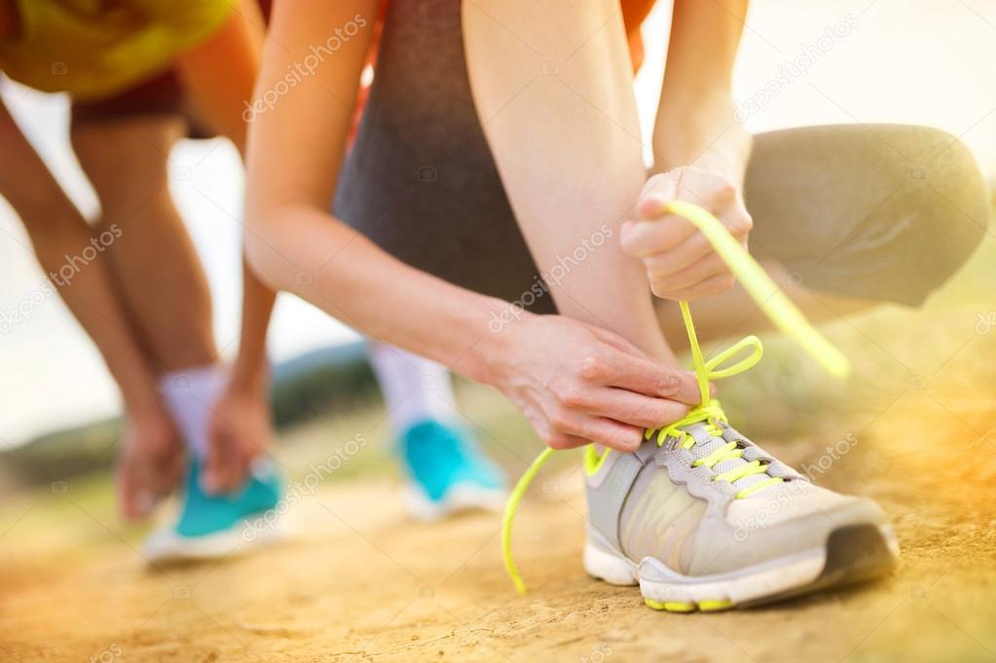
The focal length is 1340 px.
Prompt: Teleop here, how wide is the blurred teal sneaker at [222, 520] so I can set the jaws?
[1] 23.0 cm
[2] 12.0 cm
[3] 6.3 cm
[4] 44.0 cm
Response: [2]

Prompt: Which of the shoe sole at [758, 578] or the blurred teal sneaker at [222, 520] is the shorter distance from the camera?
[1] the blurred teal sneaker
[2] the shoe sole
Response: [2]

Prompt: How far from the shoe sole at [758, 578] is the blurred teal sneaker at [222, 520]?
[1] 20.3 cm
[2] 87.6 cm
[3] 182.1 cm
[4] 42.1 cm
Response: [2]

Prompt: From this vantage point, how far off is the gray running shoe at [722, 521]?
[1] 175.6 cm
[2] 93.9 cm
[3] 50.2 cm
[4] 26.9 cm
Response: [2]

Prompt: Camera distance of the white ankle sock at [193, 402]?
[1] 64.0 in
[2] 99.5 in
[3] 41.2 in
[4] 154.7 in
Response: [1]

